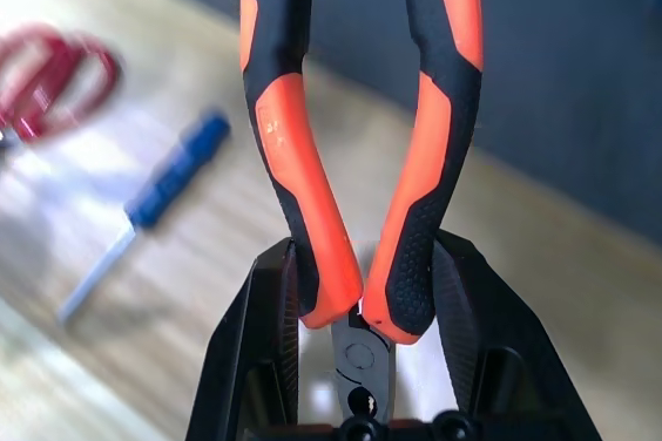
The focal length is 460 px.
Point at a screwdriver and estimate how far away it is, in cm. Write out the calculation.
Location: (200, 144)
Opposite edges: (57, 316), (223, 117)
Span in the image = sqrt((223 - 57)**2 + (316 - 117)**2) = 259 px
Physical span ~ 15.6 cm
Depth = focal length * physical span / span in the image = 460 * 15.6 / 259 = 27.7 cm
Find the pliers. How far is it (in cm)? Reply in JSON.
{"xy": [380, 314], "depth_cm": 12.0}
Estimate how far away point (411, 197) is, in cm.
11.3
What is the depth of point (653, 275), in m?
0.275
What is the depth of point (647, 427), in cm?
24.2
